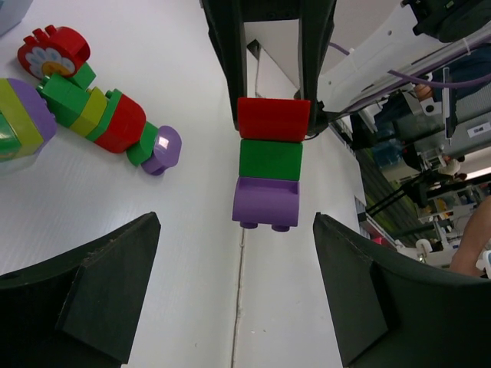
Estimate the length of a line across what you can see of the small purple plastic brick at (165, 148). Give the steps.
Actual span ≈ 6.8 cm
Opposite edges: (153, 175), (175, 130)
Span in pixels = √((175 − 153)² + (175 − 130)²) = 50 px
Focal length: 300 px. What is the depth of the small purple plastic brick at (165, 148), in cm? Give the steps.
Depth = focal length × actual span ÷ span in pixels = 300 × 6.8 ÷ 50 = 40.8 cm
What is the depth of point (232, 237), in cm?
47.0
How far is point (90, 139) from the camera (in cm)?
34.0
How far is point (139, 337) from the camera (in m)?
0.307
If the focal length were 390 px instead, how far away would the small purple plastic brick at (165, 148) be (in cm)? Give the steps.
Depth = focal length × actual span ÷ span in pixels = 390 × 6.8 ÷ 50 = 53.0 cm
